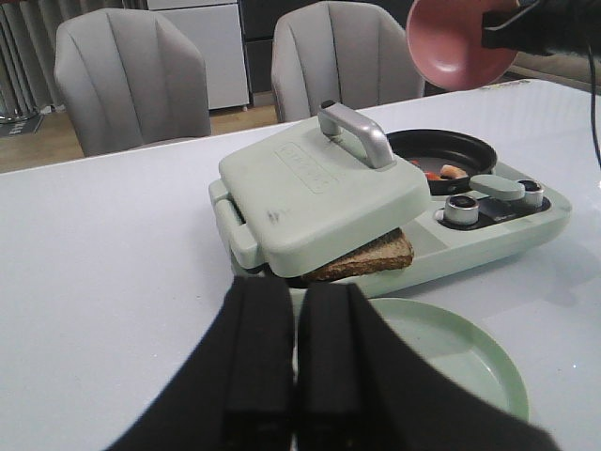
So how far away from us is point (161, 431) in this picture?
65 mm
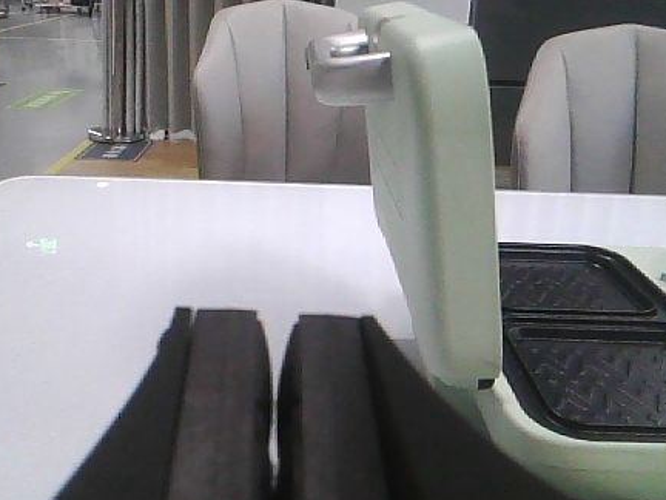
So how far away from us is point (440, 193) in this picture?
321 mm
